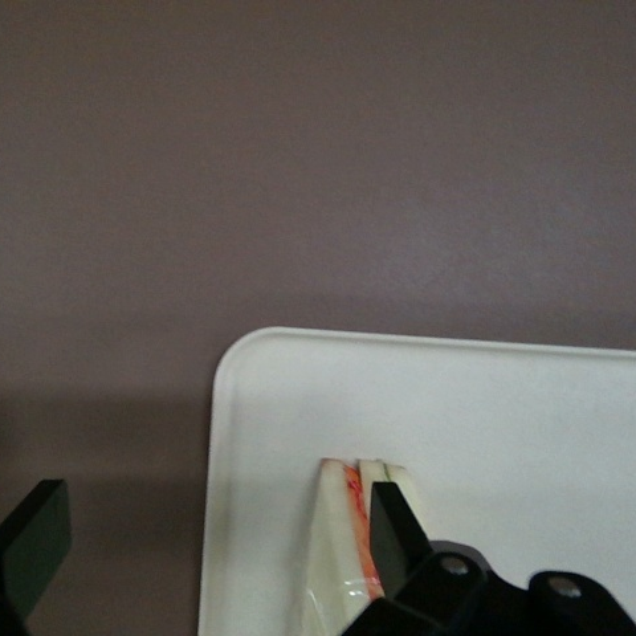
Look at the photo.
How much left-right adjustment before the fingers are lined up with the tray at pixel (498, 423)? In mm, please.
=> 141 mm right
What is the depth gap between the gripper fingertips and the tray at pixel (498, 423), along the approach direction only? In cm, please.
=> approximately 11.1 cm
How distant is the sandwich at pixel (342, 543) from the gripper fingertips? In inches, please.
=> approximately 3.6 in
